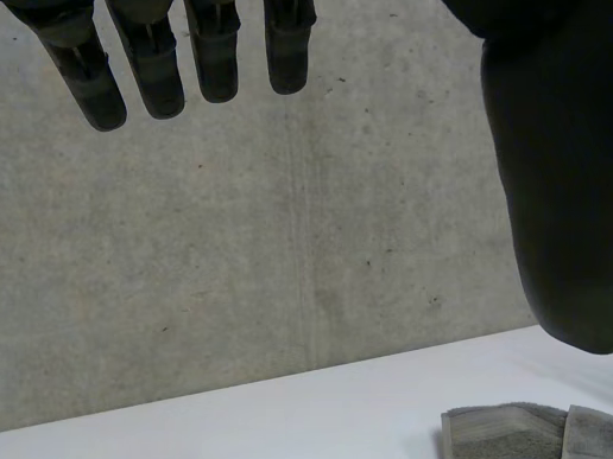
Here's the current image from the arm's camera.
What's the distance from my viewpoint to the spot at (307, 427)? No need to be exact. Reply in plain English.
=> 54 cm, roughly.
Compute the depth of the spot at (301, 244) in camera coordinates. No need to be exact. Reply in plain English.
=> It's 69 cm away.
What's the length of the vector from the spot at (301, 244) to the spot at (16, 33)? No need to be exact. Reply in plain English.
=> Best guess: 45 cm.
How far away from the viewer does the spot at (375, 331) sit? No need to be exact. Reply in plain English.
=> The depth is 73 cm.
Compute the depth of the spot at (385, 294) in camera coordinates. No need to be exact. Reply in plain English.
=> It's 73 cm away.
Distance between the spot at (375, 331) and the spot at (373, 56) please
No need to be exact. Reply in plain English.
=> Roughly 42 cm.
